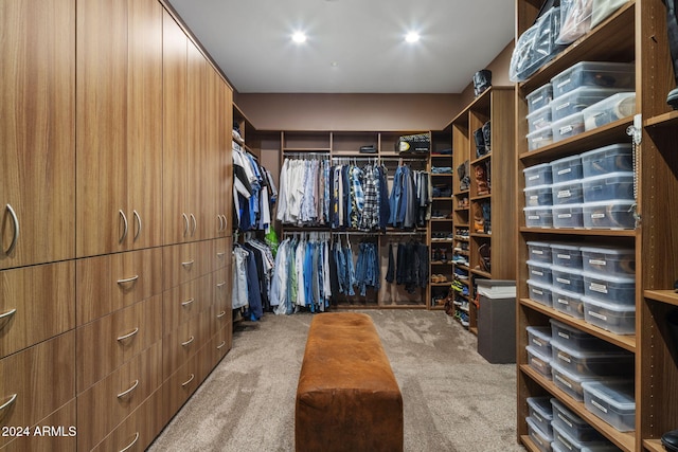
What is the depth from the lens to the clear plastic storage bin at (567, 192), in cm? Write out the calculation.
Opposite edges: (551, 192), (582, 192)
Real size across the line of sight ≈ 13.5 cm
Size in the image = 582 - 551 = 31 px
Focal length ≈ 300 px
Distance from the camera = focal length * real size / size in the image = 300 * 13.5 / 31 = 130.6 cm
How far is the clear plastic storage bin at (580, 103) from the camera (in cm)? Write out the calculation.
Opposite edges: (551, 119), (619, 89)
Real size across the line of sight ≈ 30.7 cm
Size in the image = sqrt((619 - 551)^2 + (119 - 89)^2) = 74 px
Distance from the camera = focal length * real size / size in the image = 300 * 30.7 / 74 = 124.5 cm
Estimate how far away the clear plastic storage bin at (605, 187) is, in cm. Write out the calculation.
Opposite edges: (582, 188), (634, 185)
Real size across the line of sight ≈ 19.0 cm
Size in the image = sqrt((634 - 582)^2 + (188 - 185)^2) = 52 px
Distance from the camera = focal length * real size / size in the image = 300 * 19.0 / 52 = 109.6 cm
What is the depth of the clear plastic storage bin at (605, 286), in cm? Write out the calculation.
Opposite edges: (583, 285), (635, 292)
Real size across the line of sight ≈ 18.5 cm
Size in the image = sqrt((635 - 583)^2 + (292 - 285)^2) = 52 px
Distance from the camera = focal length * real size / size in the image = 300 * 18.5 / 52 = 106.7 cm
